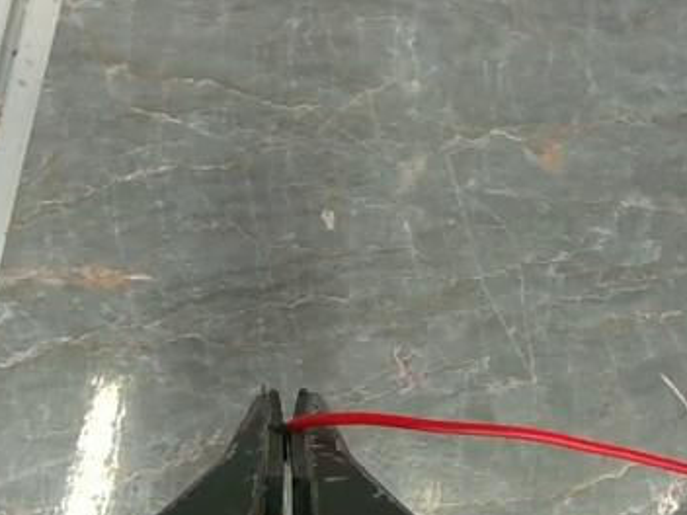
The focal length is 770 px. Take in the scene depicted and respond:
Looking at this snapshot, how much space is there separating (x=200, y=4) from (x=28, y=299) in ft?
0.551

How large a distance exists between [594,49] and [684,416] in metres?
0.207

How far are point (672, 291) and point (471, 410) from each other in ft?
0.441

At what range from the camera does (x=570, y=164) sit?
1.392ft

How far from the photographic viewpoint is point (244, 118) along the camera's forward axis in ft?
1.262

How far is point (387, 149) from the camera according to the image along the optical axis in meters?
0.400

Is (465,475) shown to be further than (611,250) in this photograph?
No

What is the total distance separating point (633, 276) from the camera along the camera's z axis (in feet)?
1.394

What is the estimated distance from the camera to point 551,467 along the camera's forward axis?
39.9 cm

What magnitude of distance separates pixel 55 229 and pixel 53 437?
0.321 feet

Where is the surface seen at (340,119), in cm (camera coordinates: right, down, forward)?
(-0.2, -7.0, 39.6)

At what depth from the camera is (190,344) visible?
363mm

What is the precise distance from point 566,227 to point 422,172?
0.279ft

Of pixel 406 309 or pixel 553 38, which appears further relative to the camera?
pixel 553 38

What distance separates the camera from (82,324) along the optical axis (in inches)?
13.89

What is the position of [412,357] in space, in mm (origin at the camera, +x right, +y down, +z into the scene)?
(35, 51, 389)

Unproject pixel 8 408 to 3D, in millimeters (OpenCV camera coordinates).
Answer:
(-154, 70, 340)

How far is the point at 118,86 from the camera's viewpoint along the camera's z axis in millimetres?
372

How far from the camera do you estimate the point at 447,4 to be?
0.419 meters

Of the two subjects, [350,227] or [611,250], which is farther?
[611,250]

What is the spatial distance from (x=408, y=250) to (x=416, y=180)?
0.037 m
